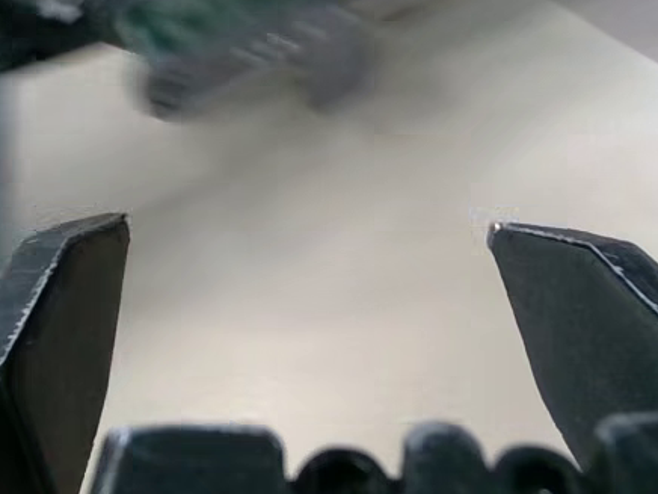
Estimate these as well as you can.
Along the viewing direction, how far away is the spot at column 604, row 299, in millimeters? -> 77 millimeters.
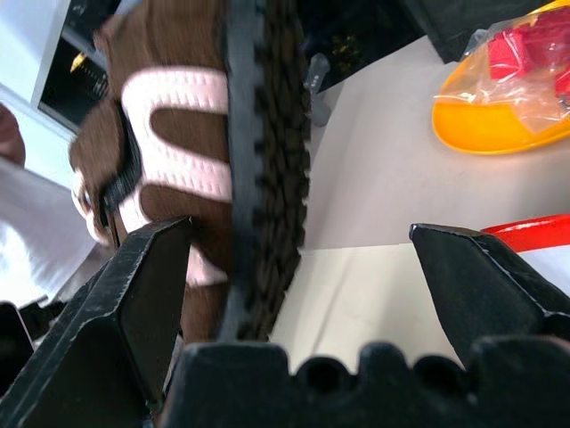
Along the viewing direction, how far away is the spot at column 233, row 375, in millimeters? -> 47 millimeters.
